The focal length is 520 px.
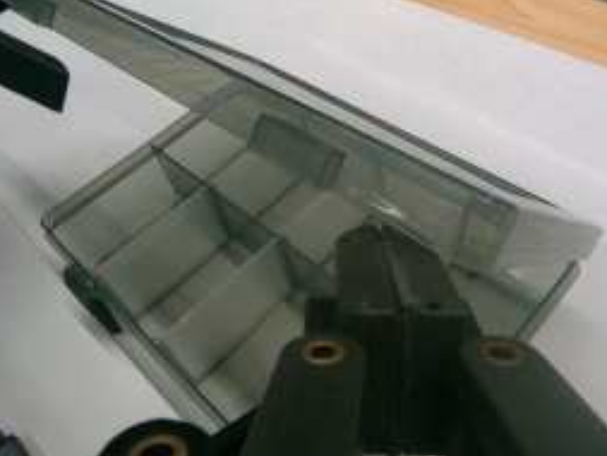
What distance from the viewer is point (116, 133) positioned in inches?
13.63

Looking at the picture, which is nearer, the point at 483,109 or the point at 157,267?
the point at 157,267

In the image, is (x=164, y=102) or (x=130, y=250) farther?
(x=164, y=102)

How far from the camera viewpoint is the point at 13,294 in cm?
27.8

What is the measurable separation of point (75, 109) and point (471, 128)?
26.5 cm

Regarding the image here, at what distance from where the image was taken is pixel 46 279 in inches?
11.01

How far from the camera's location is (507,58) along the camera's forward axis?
32.5cm

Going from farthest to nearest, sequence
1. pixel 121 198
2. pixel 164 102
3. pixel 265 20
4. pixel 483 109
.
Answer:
pixel 265 20, pixel 164 102, pixel 483 109, pixel 121 198

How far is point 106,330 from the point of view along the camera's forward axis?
0.253 meters

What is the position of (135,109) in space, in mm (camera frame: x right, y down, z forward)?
(-112, -79, 359)

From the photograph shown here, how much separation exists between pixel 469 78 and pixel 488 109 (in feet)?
0.102

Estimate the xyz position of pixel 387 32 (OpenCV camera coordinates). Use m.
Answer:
(0.059, -0.137, 0.366)

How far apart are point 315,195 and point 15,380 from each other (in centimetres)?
16.9

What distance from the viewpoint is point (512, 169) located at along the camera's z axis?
0.887ft

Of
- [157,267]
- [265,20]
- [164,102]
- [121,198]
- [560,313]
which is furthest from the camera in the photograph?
[265,20]

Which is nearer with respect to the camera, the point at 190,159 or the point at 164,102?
the point at 190,159

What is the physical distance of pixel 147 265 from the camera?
241 millimetres

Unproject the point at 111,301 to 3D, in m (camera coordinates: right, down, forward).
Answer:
(-0.076, 0.029, 0.210)

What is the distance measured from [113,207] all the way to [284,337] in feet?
0.368

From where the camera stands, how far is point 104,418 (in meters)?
0.225

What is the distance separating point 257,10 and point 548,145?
0.816 feet

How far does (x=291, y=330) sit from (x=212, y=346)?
0.035m

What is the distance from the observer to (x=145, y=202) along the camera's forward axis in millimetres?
283
